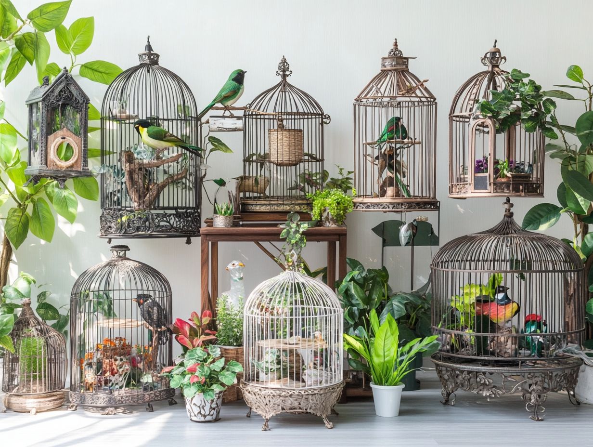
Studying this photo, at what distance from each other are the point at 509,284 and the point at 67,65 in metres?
3.41

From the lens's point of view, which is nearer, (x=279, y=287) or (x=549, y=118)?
(x=279, y=287)

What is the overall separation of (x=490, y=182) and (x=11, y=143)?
9.41ft

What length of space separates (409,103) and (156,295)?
2083 millimetres

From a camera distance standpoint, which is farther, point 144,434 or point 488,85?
point 488,85

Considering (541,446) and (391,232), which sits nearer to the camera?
(541,446)

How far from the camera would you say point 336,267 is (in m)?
4.30

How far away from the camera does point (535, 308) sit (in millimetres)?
3424

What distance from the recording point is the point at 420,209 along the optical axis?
3781 millimetres

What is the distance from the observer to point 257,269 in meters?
4.33

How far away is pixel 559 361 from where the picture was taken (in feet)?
11.4

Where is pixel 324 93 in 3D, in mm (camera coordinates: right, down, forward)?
(192, -902, 4328)

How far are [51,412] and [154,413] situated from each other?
58cm

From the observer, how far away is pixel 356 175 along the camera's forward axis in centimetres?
427

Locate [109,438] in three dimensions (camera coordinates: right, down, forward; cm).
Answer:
(-93, 107, 309)

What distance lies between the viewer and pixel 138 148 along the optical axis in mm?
3811

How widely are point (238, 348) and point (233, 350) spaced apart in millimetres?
30

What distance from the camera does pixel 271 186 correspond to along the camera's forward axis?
4.27 metres

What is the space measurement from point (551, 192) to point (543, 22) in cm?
118

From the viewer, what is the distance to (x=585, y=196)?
139 inches

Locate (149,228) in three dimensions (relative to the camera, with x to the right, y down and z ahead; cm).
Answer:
(-90, 3, 381)
